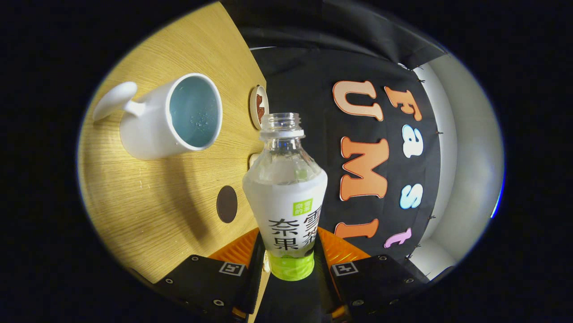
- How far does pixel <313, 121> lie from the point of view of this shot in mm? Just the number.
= 712
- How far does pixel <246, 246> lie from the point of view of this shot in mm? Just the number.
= 101
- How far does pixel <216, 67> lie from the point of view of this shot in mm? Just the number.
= 264
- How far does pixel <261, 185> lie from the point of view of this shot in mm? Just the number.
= 85
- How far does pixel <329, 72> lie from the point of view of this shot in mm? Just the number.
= 713
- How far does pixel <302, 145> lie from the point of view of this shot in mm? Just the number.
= 715
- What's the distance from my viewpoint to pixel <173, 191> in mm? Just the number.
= 180
